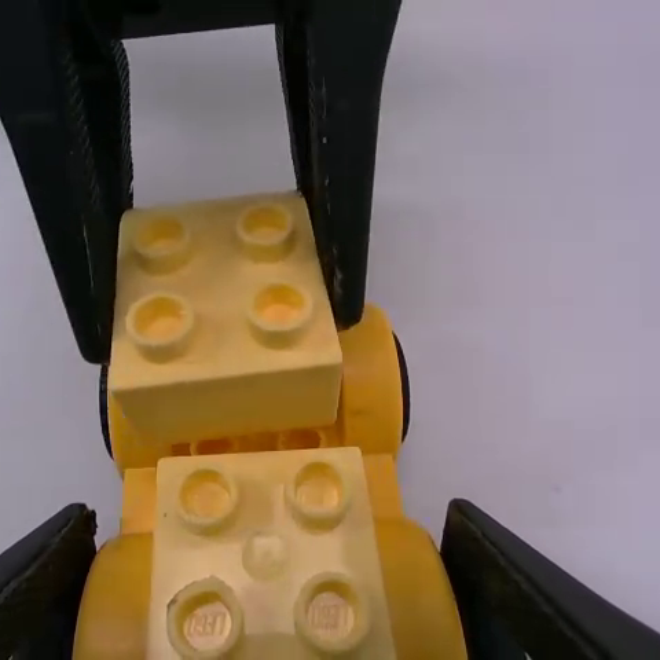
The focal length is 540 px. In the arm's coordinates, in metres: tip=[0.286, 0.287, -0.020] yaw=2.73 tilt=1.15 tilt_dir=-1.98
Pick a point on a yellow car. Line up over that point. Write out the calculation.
Yellow car: at (121, 593)
Spot straight below the gripper: (270, 533)
Gap right in the picture ≈ -0.021 m
Gap up in the picture ≈ -0.014 m
Picture right, in the arm's axes = (cos(yaw), sin(yaw)) = (cos(2.73), sin(2.73)) = (-0.916, 0.400)
Picture up, in the arm's axes = (-sin(yaw), cos(yaw)) = (-0.400, -0.916)
Move = gap right × picture right + gap up × picture up = -0.021 × (-0.916, 0.400) + (-0.014) × (-0.400, -0.916) = (0.025, 0.004) m
Target = tip + move = (0.286, 0.287) + (0.025, 0.004) = (0.311, 0.291) m
Length of the move = √(0.025² + 0.004²) = 0.025 m
Lined up before the move (within 0.02 m)? 0.025 ≥ 0.02, so no
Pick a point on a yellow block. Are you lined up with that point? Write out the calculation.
Yellow block: at (226, 294)
Spot straight below the gripper: (270, 533)
Gap right in the picture ≈ -0.007 m
Gap up in the picture ≈ 0.029 m
Picture right, in the arm's axes = (cos(yaw), sin(yaw)) = (cos(2.73), sin(2.73)) = (-0.916, 0.400)
Picture up, in the arm's axes = (-sin(yaw), cos(yaw)) = (-0.400, -0.916)
Move = gap right × picture right + gap up × picture up = -0.007 × (-0.916, 0.400) + 0.029 × (-0.400, -0.916) = (-0.005, -0.029) m
Target = tip + move = (0.286, 0.287) + (-0.005, -0.029) = (0.281, 0.258) m
Length of the move = √((-0.005)² + (-0.029)²) = 0.029 m
Lined up (within 0.02 m)? 0.029 ≥ 0.02, so no
